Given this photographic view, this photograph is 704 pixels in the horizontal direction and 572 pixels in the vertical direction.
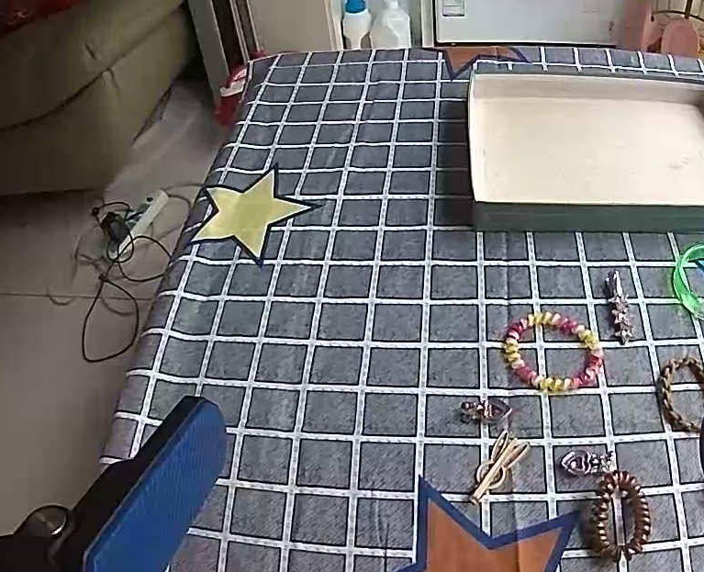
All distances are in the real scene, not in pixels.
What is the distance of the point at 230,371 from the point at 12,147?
117.3cm

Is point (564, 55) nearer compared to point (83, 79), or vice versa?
point (564, 55)

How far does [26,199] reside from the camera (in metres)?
1.532

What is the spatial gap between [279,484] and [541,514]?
0.568 ft

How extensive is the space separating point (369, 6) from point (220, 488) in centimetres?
149.4

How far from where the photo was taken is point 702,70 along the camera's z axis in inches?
23.08

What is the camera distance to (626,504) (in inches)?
12.45

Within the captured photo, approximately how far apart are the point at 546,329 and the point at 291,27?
3.953ft

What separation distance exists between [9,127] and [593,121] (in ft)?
4.270

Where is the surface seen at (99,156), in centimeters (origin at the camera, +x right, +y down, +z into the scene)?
(-61.2, -28.9, 123.4)

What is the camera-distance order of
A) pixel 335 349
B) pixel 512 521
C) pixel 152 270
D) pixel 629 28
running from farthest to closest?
pixel 629 28, pixel 152 270, pixel 335 349, pixel 512 521

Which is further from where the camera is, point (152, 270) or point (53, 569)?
point (152, 270)

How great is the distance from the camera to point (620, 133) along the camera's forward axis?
526 mm

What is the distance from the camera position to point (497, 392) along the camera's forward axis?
0.384 meters

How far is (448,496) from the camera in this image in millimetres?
347

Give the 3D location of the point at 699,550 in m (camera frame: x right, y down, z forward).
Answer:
(0.211, 0.177, 0.284)

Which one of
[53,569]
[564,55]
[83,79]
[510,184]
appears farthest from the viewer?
[83,79]

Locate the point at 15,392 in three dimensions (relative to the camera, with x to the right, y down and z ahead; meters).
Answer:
(-0.799, 0.258, 1.145)

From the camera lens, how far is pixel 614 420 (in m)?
0.353

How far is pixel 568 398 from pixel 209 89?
1605mm

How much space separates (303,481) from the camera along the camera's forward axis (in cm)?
36.9

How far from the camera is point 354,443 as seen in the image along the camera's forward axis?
37.9 centimetres
